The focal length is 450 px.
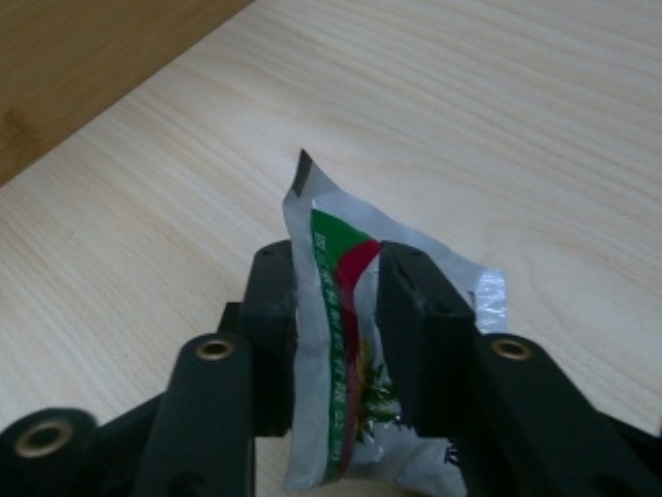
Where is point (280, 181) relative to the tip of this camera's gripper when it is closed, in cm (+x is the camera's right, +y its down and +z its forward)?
(-2.0, -3.2, 5.5)

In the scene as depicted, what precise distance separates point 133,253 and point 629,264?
0.536 feet

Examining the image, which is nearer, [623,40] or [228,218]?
[228,218]

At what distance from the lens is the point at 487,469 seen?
2.60 inches

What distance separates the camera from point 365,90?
0.629ft

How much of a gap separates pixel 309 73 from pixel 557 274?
0.421 ft

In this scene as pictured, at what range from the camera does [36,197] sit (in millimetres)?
166

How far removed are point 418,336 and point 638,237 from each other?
11.8cm

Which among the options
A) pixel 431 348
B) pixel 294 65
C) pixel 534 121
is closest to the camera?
pixel 431 348

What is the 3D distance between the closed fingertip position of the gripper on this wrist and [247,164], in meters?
0.078

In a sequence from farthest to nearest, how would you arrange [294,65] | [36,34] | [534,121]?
1. [294,65]
2. [534,121]
3. [36,34]

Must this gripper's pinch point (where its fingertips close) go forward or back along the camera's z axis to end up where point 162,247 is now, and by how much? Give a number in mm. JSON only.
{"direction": "forward", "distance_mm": 41}

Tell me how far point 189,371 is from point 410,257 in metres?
0.049

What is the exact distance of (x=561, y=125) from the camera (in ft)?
0.587

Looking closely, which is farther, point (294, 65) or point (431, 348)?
point (294, 65)

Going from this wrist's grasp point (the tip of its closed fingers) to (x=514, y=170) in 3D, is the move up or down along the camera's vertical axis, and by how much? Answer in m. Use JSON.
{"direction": "up", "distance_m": 0.035}

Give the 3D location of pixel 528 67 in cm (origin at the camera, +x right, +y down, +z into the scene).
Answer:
(8.3, -7.7, 19.6)

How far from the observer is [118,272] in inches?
5.87

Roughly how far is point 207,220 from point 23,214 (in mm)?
73

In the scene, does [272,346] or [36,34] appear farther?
[36,34]

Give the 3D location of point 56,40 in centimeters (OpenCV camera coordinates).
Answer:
(-10.2, -7.7, 15.8)

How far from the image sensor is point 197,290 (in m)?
0.145

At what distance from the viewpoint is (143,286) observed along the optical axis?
0.480 feet

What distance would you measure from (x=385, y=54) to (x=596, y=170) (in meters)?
0.099

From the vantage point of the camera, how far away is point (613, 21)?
0.209 metres

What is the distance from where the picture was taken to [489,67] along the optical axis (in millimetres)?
197

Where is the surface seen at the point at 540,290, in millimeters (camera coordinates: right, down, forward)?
(65, 13, 144)
